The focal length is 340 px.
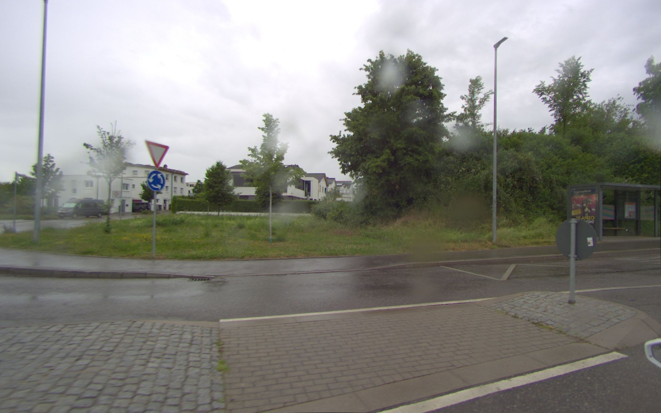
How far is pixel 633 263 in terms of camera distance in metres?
9.81

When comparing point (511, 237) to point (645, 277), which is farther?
point (511, 237)

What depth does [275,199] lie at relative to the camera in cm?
3894

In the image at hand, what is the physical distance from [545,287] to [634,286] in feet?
5.81

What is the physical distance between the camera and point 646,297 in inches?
232

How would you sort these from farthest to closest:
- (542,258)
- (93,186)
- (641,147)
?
(93,186) → (641,147) → (542,258)

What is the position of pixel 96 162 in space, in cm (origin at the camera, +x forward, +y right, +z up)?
(1604, -1119, 210)

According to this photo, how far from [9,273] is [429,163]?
1963cm

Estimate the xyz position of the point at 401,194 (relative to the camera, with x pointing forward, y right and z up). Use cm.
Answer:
(2041, 412, 84)

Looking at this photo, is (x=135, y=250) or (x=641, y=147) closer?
(x=135, y=250)

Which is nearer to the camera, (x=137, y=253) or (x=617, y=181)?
(x=137, y=253)

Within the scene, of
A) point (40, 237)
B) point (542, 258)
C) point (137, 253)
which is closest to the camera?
point (137, 253)

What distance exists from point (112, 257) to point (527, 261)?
1256cm

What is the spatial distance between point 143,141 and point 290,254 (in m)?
5.39

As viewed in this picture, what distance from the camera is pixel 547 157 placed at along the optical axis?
65.2 feet

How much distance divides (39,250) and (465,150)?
2082 cm

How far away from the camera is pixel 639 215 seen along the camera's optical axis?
1764 cm

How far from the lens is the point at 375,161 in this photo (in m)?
18.4

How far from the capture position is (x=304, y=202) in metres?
48.1

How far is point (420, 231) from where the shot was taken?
15.5 meters

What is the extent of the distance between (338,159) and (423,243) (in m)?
8.98

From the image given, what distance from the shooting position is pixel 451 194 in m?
19.3

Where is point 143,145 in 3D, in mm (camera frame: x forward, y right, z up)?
(9627, -5374, 1727)
